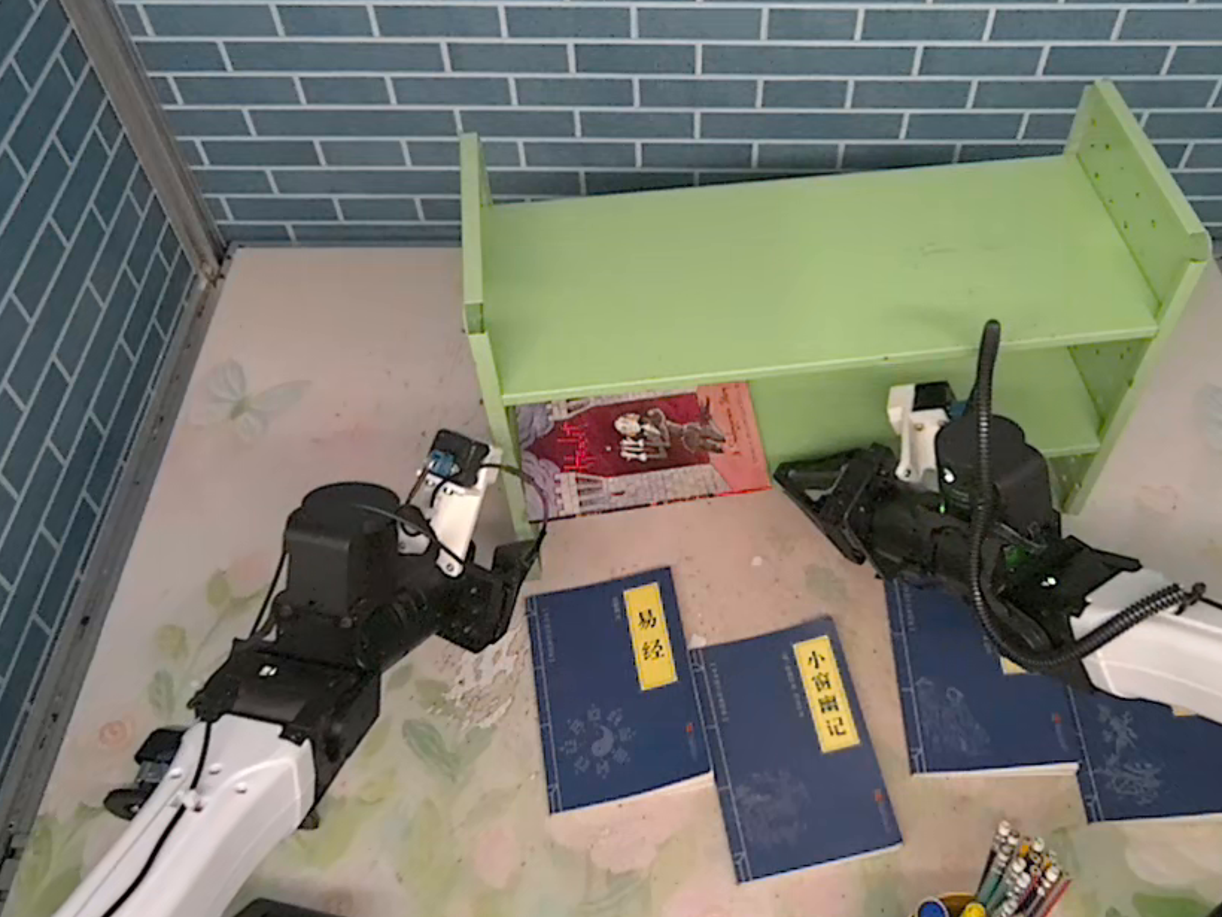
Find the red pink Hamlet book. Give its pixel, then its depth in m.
(605, 452), 0.908 m
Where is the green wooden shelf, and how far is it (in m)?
(812, 290), 0.837 m
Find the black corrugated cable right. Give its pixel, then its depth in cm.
(1063, 649), 65.8 cm
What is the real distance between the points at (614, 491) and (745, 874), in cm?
30.2
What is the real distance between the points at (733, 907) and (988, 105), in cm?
79.1
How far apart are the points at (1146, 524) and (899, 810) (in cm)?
36.8
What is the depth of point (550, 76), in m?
1.108
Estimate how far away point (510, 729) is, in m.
0.893
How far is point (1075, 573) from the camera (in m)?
0.678
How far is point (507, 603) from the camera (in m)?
0.770
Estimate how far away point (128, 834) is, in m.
0.508
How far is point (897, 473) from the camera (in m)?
0.801
